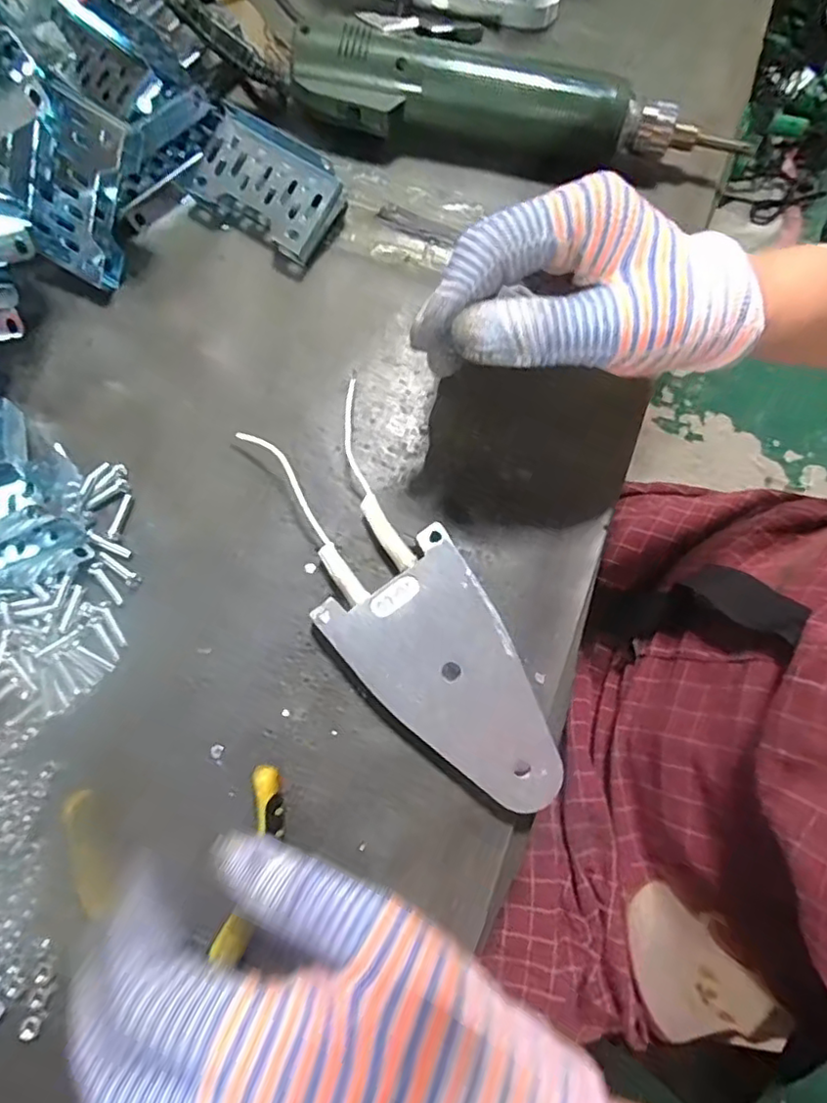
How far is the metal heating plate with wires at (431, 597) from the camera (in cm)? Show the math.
Endpoints: (276, 447), (500, 807)
Real size ≈ 19.7 cm
Size in pixels = √((500 − 276)² + (807 − 447)²) = 424 px
Focal length ≈ 610 px
Distance from the camera = focal length × real size / size in pixels = 610 × 19.7 / 424 = 28.3 cm
